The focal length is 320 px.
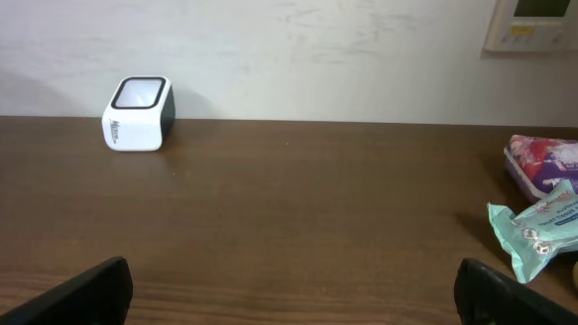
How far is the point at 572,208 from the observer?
314mm

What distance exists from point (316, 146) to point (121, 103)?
1.064ft

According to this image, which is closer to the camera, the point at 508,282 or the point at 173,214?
the point at 508,282

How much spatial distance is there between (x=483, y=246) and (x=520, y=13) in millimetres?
393

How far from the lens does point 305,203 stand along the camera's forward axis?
40.3cm

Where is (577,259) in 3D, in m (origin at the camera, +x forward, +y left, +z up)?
(0.327, -0.294, -0.099)

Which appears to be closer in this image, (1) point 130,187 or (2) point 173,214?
(2) point 173,214

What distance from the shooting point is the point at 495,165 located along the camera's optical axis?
49.0 centimetres

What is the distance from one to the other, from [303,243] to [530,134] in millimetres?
513

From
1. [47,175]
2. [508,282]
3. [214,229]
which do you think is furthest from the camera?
[47,175]

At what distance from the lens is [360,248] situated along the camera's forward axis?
338 millimetres

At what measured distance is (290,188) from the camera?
43.1cm

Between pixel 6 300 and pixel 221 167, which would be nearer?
pixel 6 300

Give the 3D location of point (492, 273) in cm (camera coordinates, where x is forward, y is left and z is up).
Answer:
(7.9, -5.0, -2.8)

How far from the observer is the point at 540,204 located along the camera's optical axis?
335 millimetres

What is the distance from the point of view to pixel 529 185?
1.276ft

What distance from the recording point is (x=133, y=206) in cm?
39.3

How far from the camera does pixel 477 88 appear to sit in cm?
57.6

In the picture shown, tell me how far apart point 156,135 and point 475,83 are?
55.7cm

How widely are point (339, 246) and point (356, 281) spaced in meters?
0.047

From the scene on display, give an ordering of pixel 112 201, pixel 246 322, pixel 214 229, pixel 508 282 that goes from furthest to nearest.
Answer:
pixel 112 201 > pixel 214 229 > pixel 246 322 > pixel 508 282

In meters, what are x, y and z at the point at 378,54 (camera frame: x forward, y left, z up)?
(0.555, -0.155, 0.187)

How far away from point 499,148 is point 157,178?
0.549 metres
